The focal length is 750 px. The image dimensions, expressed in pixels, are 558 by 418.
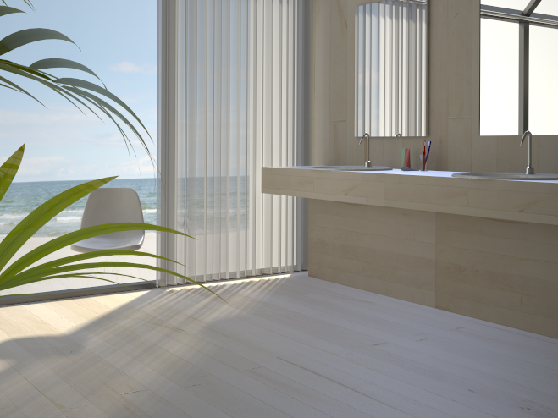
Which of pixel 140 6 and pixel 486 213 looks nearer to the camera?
pixel 486 213

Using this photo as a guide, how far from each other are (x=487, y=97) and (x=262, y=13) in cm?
171

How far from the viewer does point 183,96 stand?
15.5ft

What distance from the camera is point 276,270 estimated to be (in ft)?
17.2

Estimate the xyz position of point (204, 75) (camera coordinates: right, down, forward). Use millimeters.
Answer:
(-482, -862, 4794)

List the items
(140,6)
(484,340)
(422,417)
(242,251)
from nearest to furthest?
1. (422,417)
2. (484,340)
3. (242,251)
4. (140,6)

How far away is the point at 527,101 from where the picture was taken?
3.89 meters

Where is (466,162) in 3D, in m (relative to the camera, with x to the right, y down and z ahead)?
(1.06, -0.27, 4.24)

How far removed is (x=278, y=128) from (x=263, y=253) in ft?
2.87

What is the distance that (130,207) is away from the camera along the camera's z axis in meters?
4.33

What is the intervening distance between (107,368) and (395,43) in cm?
266

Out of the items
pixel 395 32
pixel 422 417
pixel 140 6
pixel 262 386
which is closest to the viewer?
pixel 422 417

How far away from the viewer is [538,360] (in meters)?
3.33

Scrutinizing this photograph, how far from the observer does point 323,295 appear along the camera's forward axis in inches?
184

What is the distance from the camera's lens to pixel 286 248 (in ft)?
17.3

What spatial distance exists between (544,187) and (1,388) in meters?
2.34

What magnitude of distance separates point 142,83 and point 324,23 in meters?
10.1

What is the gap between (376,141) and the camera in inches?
191

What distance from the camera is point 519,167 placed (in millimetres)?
3952

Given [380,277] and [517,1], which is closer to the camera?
[517,1]

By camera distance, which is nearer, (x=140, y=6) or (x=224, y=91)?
(x=224, y=91)

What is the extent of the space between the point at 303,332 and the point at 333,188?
38.5 inches

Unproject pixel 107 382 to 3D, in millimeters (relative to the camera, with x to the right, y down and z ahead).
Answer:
(-666, 674, 2984)
